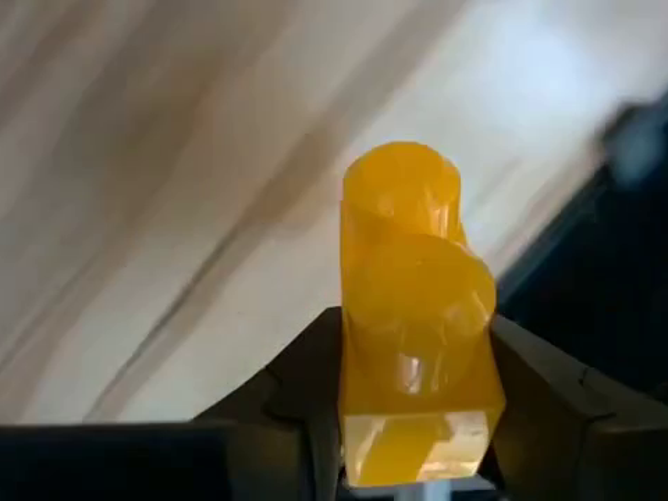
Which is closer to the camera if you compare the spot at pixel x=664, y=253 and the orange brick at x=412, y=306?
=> orange brick at x=412, y=306
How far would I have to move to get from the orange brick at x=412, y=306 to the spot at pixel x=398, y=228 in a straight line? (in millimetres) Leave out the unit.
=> 23
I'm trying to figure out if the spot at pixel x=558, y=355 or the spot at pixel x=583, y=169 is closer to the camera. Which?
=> spot at pixel x=558, y=355
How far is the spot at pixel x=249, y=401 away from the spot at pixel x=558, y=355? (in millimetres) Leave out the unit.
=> 54
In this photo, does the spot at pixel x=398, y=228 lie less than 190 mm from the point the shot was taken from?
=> Yes.
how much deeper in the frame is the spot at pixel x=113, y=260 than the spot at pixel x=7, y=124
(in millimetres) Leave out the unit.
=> 27
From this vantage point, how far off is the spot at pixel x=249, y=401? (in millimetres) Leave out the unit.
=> 65
